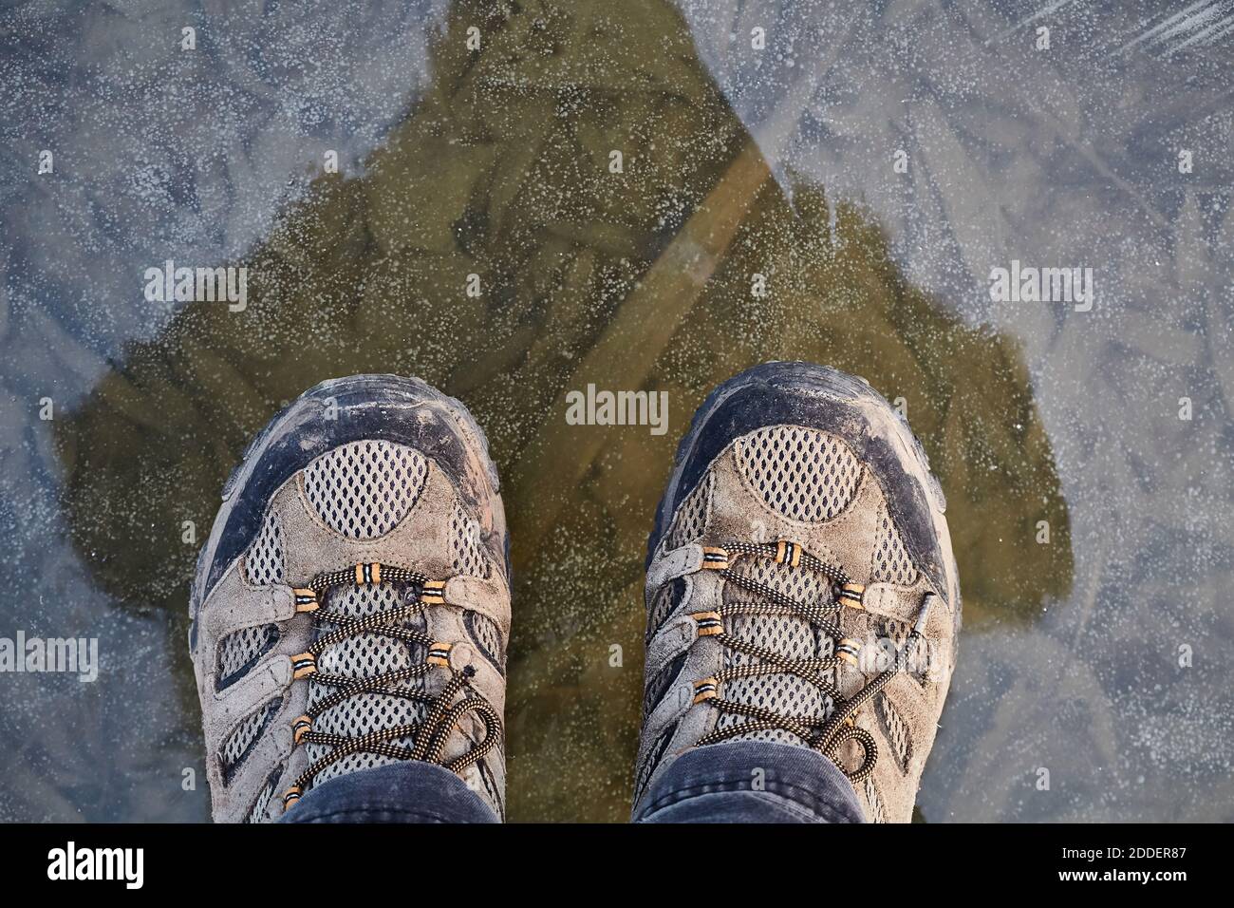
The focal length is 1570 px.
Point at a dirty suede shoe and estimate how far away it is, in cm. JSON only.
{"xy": [801, 586], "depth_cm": 59.5}
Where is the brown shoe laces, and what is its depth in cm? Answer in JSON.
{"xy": [805, 670], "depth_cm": 57.7}
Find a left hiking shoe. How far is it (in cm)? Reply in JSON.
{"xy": [356, 598], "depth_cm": 59.5}
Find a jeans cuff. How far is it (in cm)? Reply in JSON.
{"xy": [751, 785], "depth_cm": 53.1}
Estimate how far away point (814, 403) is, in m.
0.608
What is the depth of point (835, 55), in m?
0.656
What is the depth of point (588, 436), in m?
0.649
